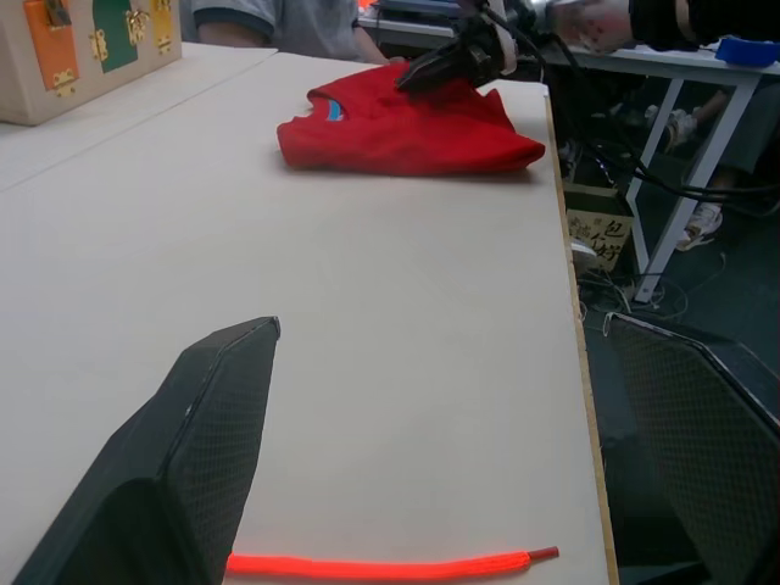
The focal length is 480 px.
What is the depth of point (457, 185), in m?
0.389
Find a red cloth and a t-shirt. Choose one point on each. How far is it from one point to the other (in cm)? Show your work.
Red cloth: at (451, 131), depth: about 43.0 cm
T-shirt: at (305, 27), depth: about 88.4 cm
Difference in the image plane: about 40.4 cm
Depth difference = 88.4 - 43.0 = 45.4 cm
Distance = sqrt(difference in the image plane^2 + depth difference^2) = sqrt(40.4^2 + 45.4^2) = 60.8 cm
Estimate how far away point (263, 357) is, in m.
0.092
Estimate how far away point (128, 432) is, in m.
0.062
